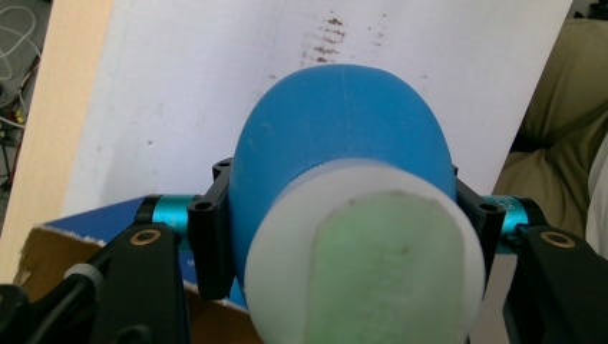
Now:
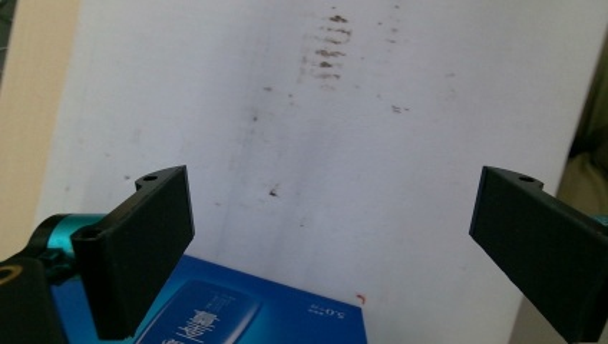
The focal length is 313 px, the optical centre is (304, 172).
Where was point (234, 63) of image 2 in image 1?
[245, 53]
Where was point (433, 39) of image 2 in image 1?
[412, 45]
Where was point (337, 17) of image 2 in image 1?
[334, 20]
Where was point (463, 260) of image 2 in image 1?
hidden
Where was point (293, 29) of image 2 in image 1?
[296, 27]
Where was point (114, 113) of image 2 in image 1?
[141, 88]
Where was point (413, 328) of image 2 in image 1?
hidden
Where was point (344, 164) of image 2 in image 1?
hidden
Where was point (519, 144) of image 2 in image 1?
[473, 137]
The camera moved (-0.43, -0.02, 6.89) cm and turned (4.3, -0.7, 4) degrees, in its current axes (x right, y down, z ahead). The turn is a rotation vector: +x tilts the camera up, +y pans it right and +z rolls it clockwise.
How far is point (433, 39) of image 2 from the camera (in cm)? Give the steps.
Same point in image 1: (412, 45)
Lens distortion: small
Corrected for the turn = (412, 45) rotated by (-4.3, 0.7, -4) degrees = (405, 64)
Shift in x = 405 - 433 = -28 px
Pixels from centre = 405 - 304 = 101 px
Depth = (focal length * move right - pixels from centre * move ahead) / shift = (313 * (-0.43) - 101 * 6.89) / (-28) = (-134.59 - 695.89) / (-28) = -830.48 / (-28) = 29.7 cm
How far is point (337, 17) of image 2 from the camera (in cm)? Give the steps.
Same point in image 1: (334, 20)
Lens distortion: small
Corrected for the turn = (334, 20) rotated by (-4.3, 0.7, -4) degrees = (327, 46)
Shift in y = 46 - 17 = 29 px
Pixels from centre = 46 - 172 = -126 px
Depth = (focal length * move down - pixels from centre * move ahead) / shift = (313 * (-0.02) - (-126) * 6.89) / 29 = (-6.26 - (-868.14)) / 29 = 861.88 / 29 = 29.7 cm
